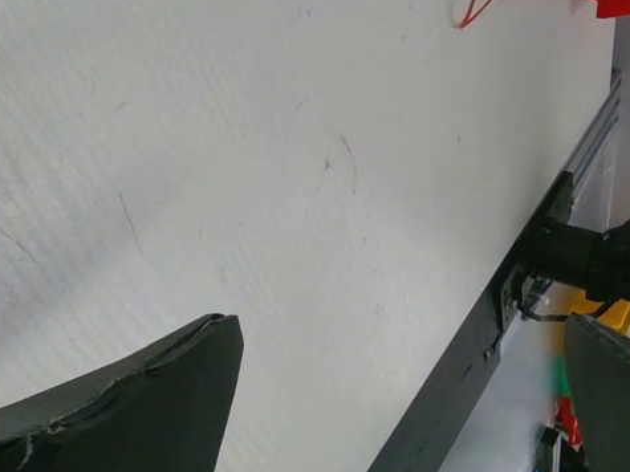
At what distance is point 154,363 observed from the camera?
10.8cm

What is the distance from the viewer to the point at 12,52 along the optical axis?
17.1 cm

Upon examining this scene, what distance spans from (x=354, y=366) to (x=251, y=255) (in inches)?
5.17

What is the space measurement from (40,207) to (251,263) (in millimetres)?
95

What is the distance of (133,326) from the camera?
0.224 meters

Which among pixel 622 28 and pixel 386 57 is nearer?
pixel 386 57

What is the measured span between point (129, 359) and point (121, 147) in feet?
0.354

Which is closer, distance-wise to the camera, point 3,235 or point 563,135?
point 3,235

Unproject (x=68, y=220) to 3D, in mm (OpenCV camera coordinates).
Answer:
(-76, -5, 194)

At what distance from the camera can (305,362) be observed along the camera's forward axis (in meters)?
0.314

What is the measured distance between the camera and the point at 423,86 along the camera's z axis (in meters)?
0.337

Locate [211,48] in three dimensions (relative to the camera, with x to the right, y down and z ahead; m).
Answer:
(-0.036, -0.068, 0.219)

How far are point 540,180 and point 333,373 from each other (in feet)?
1.094

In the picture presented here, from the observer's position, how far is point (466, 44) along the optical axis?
36.5cm

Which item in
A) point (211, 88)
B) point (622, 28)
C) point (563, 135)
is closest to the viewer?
point (211, 88)

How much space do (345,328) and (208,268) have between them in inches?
4.61

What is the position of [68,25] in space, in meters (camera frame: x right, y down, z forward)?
(-0.070, -0.060, 0.180)

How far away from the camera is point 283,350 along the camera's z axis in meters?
0.296

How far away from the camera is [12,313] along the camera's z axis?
0.619 ft

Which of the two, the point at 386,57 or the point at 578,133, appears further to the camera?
the point at 578,133

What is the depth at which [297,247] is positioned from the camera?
11.21 inches

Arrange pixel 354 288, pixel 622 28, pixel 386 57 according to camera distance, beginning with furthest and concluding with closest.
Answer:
pixel 622 28
pixel 354 288
pixel 386 57

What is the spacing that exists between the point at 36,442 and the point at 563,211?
63.6cm
